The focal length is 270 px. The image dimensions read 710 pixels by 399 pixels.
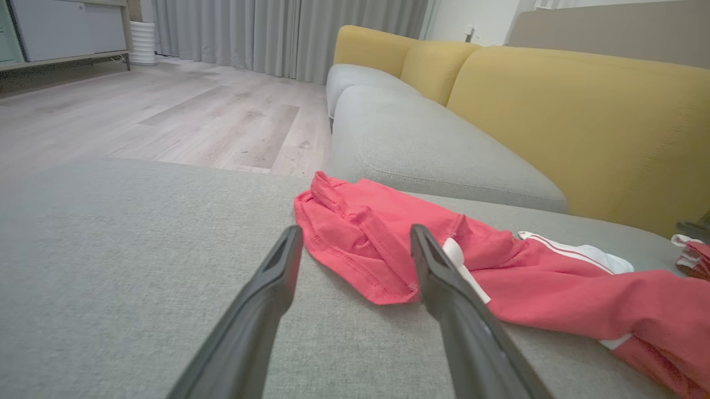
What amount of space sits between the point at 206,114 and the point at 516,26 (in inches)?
75.20

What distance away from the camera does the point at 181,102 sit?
1745mm

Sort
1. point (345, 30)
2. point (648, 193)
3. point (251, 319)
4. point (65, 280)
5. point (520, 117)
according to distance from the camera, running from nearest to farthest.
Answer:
point (251, 319)
point (65, 280)
point (648, 193)
point (520, 117)
point (345, 30)

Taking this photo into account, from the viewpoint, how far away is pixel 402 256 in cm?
21.2

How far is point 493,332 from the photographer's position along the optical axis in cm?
6.2

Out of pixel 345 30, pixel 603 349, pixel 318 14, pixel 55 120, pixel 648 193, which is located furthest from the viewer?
pixel 318 14

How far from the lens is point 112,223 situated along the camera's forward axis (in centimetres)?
23.6

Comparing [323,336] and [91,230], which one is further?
[91,230]

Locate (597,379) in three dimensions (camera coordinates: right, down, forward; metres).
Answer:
(0.176, 0.122, 0.187)

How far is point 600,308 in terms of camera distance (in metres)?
0.190

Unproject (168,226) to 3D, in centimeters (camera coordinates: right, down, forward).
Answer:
(-17.2, 1.3, 24.4)

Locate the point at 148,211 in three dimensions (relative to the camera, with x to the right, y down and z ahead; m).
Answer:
(-0.203, -0.001, 0.259)

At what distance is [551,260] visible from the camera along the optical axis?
25.1 cm

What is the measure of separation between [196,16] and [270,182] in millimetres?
3728

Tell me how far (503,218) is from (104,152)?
141.6 centimetres

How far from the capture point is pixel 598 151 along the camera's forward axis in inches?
25.74

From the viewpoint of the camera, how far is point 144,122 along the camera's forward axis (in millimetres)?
1365

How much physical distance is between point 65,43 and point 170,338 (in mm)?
2486

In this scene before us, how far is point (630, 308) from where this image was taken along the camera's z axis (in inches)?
7.27

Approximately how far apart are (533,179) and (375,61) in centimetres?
231.0

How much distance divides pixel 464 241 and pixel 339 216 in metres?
0.120

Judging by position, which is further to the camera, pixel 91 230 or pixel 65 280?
pixel 91 230

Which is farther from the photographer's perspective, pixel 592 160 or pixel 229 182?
pixel 592 160
